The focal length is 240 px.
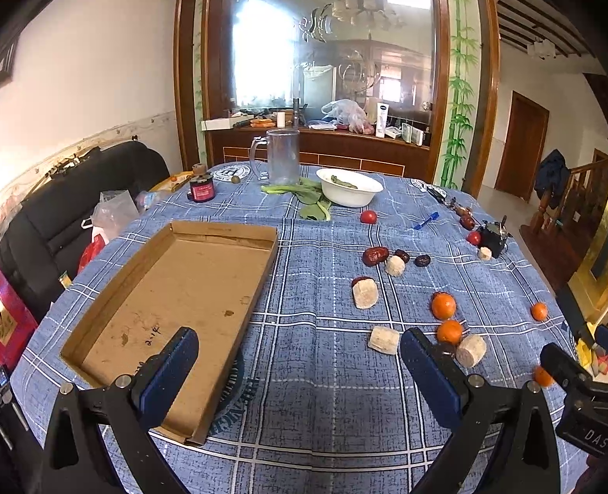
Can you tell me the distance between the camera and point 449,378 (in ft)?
0.203

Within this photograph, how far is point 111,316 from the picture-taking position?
241mm

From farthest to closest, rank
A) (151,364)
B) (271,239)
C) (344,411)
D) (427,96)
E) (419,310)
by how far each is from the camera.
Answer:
(427,96)
(271,239)
(419,310)
(344,411)
(151,364)

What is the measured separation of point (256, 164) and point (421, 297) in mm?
644

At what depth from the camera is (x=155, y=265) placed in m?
0.335

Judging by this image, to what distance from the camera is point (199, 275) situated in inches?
12.68

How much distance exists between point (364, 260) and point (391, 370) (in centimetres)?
17.7

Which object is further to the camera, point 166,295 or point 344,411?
point 166,295

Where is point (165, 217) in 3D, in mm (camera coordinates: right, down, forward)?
(-302, -68, 458)

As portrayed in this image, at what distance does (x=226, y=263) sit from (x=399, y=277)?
0.261 m

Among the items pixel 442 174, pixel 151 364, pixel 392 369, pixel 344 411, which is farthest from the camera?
pixel 442 174

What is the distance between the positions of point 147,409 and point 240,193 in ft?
1.836

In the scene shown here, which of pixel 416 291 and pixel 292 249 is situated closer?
pixel 416 291

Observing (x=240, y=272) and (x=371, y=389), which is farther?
(x=240, y=272)

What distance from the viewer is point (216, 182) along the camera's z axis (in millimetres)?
630

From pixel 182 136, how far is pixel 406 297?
161.0 centimetres

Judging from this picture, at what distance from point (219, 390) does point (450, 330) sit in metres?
0.252

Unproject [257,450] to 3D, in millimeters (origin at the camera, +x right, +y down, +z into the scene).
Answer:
(-38, 168, 142)

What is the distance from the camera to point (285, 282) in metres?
0.322

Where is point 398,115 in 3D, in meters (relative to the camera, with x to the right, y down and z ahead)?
(0.476, -0.667, 1.009)

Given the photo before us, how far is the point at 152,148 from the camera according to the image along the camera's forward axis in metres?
1.301

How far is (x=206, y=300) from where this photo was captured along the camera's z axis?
0.927ft

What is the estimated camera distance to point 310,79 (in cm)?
106.6
